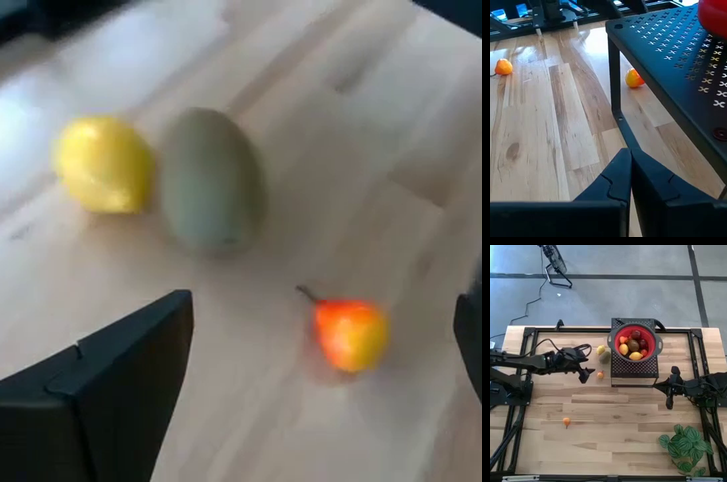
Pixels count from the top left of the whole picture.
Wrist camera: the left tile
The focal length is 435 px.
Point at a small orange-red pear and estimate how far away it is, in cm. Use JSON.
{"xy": [349, 334], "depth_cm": 18.3}
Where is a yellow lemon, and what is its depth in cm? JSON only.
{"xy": [103, 163], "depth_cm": 19.2}
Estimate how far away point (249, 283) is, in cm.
21.3
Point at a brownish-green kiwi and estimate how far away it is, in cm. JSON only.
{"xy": [212, 179], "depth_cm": 18.7}
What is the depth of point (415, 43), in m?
0.34
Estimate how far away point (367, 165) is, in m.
0.27
